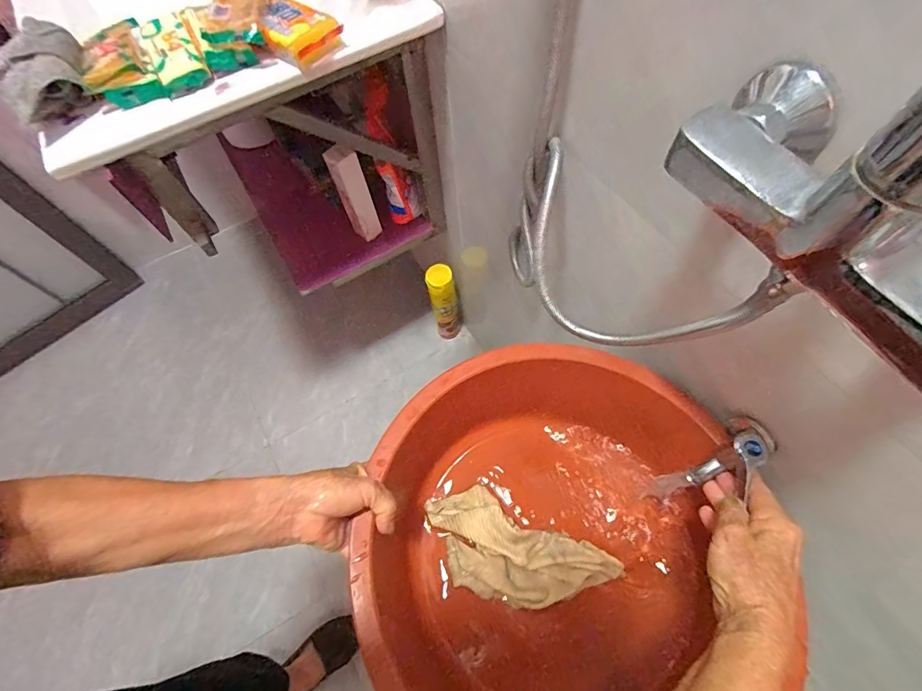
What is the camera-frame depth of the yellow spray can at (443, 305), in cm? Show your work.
Edges: (435, 263), (453, 338)
Real span across the view ≈ 19.8 cm
Span in the image = √((453 − 435)² + (338 − 263)²) = 77 px
Focal length ≈ 430 px
Distance = focal length × real span ÷ span in the image = 430 × 19.8 ÷ 77 = 110.6 cm
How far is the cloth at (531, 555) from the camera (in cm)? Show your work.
Edges: (425, 503), (583, 589)
Real span across the view ≈ 19.5 cm
Span in the image = √((583 − 425)² + (589 − 503)²) = 180 px
Distance = focal length × real span ÷ span in the image = 430 × 19.5 ÷ 180 = 46.6 cm
